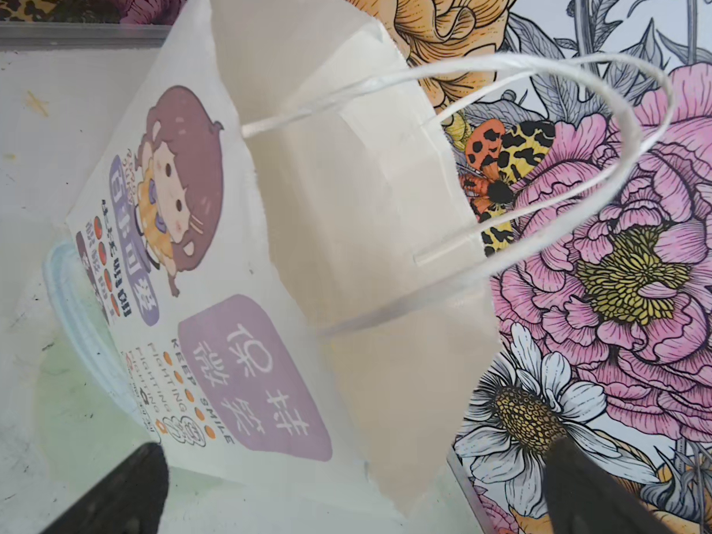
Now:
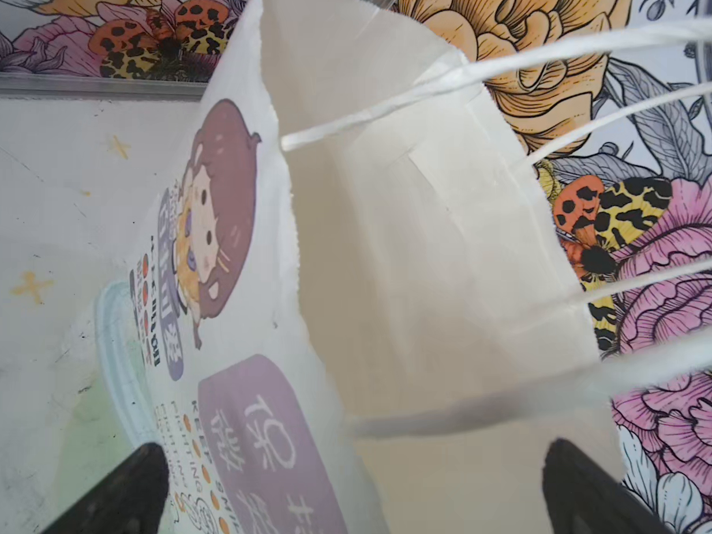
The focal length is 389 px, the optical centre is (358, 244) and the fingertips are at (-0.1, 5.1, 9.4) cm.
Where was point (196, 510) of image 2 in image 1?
[181, 427]
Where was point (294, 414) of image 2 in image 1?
[270, 333]
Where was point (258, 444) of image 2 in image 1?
[240, 360]
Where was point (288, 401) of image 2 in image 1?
[264, 324]
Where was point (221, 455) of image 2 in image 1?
[206, 376]
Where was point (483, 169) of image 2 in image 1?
[403, 126]
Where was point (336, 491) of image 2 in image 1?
[305, 380]
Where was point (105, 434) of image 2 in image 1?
[77, 383]
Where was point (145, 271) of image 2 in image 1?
[98, 233]
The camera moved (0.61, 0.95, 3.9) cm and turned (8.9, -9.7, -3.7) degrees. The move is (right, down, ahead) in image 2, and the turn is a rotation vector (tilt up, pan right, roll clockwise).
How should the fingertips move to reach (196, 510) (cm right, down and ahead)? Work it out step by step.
Same point in image 1: (181, 427)
Lens distortion: small
Without the rotation = (181, 427) rotated by (-8.9, 9.7, 3.7) degrees = (231, 482)
Parallax in x = 231 − 196 = 35 px
Pixels from centre = 231 − 358 = -127 px
Depth = (focal length × move right − pixels from centre × move ahead) ÷ parallax = (389 × 0.61 − (-127) × 3.9) ÷ 35 = (237.29 − (-495.3)) ÷ 35 = 732.59 ÷ 35 = 20.9 cm
Right of the camera ≈ -8.7 cm
Down from the camera ≈ 13.4 cm
Offset = (right, down, depth) − fingertips = (-8.7, 13.4, 20.9) − (-0.1, 5.1, 9.4) = (-8.6, 8.3, 11.5) cm
If I closed now, would that point be between the fingertips? no
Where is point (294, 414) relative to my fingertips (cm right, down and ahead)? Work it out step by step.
Same point in image 1: (270, 333)
Lens distortion: small
Without the rotation = (270, 333) rotated by (-8.9, 9.7, 3.7) degrees = (327, 392)
Parallax in x = 327 − 294 = 33 px
Pixels from centre = 327 − 358 = -31 px
Depth = (focal length × move right − pixels from centre × move ahead) ÷ parallax = (389 × 0.61 − (-31) × 3.9) ÷ 33 = (237.29 − (-120.9)) ÷ 33 = 358.19 ÷ 33 = 10.9 cm
Right of the camera ≈ -1.8 cm
Down from the camera ≈ 4.4 cm
Offset = (right, down, depth) − fingertips = (-1.8, 4.4, 10.9) − (-0.1, 5.1, 9.4) = (-1.7, -0.7, 1.5) cm
If I closed now, would that point be between the fingertips? no
